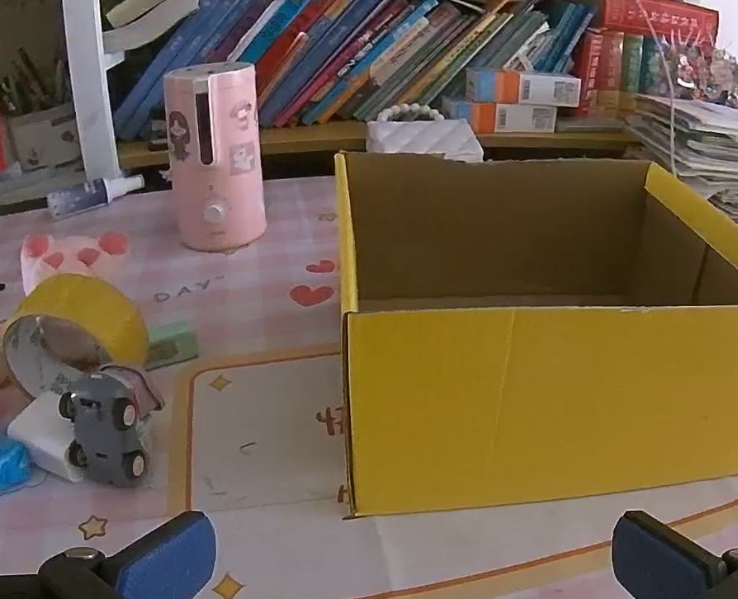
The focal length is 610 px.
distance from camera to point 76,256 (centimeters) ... 40.6
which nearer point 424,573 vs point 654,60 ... point 424,573
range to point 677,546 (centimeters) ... 9.2
